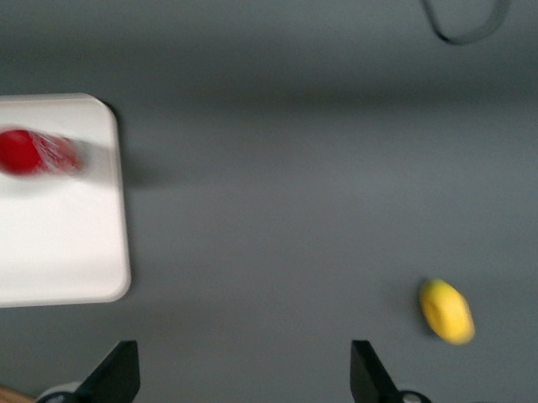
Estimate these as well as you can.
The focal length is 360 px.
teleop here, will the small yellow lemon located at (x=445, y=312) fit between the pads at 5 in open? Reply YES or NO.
YES.
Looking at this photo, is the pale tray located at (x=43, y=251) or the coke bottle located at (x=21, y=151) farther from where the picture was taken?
The pale tray.
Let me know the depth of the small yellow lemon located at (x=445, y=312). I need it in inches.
About 17.9 in.
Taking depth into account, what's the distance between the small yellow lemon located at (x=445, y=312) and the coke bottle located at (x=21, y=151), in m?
About 0.510 m.
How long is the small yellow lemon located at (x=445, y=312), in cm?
About 8.8 cm.
